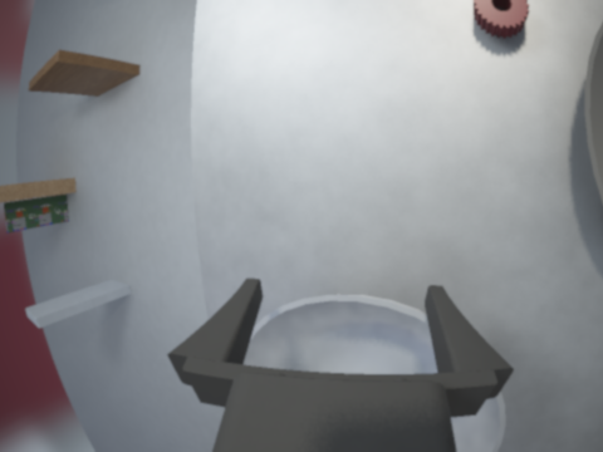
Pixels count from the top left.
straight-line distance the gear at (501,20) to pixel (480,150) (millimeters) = 73
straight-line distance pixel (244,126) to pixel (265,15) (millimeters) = 83
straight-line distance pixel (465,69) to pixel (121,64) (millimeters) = 1837
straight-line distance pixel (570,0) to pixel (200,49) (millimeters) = 263
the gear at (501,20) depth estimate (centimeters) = 12.1
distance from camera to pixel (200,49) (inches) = 9.0
